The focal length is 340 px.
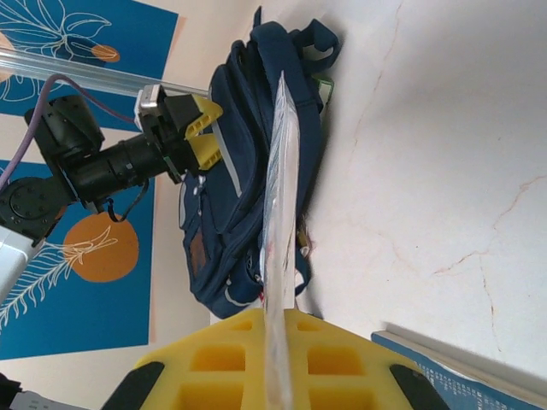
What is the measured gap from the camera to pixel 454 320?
22.5 cm

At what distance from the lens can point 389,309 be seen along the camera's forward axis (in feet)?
0.913

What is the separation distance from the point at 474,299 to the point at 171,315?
725mm

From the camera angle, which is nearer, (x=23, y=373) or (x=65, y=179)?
(x=65, y=179)

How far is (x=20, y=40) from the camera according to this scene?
0.725 m

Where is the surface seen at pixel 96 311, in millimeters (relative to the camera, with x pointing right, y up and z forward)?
(-389, -236, 738)

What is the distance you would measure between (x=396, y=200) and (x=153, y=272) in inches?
26.55

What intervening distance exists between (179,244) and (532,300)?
763mm

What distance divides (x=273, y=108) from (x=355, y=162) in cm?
10.4

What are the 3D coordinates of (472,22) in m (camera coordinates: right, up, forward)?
(0.137, 0.125, 0.228)

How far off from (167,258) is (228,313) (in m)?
0.342

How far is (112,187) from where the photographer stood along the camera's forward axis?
1.333 ft

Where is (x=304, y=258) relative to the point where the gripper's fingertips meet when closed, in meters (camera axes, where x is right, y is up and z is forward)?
(0.038, -0.030, 0.308)

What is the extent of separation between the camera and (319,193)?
38.9cm

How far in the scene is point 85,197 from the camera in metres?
0.396

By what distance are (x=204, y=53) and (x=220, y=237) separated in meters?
0.501

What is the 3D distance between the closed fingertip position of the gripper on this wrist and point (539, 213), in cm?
17.4

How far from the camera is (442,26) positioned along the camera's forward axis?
0.250 metres

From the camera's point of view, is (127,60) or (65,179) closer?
(65,179)

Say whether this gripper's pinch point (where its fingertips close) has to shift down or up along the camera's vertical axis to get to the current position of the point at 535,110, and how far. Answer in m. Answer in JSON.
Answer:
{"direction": "up", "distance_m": 0.087}

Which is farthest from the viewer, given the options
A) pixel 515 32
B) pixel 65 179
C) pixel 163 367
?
pixel 65 179

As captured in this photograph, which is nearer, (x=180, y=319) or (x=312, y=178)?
(x=312, y=178)

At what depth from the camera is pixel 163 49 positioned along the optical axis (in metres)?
0.766

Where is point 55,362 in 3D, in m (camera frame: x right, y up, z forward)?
(-0.447, -0.327, 0.689)

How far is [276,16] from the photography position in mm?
542

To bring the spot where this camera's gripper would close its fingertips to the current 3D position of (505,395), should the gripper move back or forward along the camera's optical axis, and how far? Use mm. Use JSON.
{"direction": "forward", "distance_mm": 90}

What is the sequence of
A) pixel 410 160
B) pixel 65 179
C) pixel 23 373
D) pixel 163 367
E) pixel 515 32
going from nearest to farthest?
1. pixel 163 367
2. pixel 515 32
3. pixel 410 160
4. pixel 65 179
5. pixel 23 373
